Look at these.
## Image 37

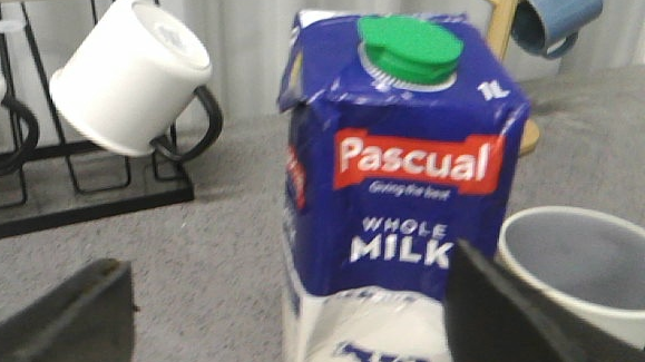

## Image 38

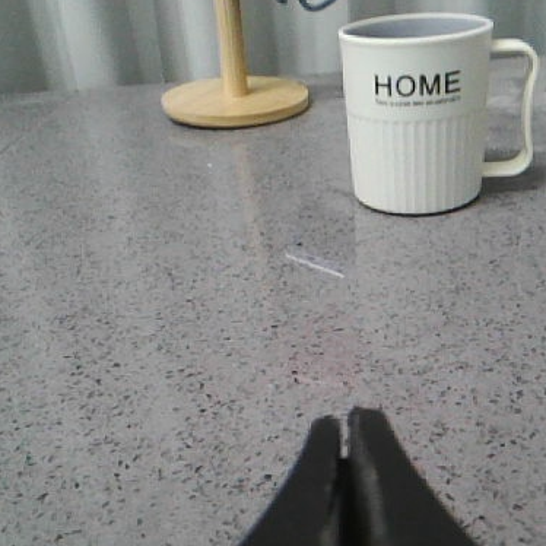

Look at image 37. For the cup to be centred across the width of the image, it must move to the right.
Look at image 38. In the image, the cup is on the right.
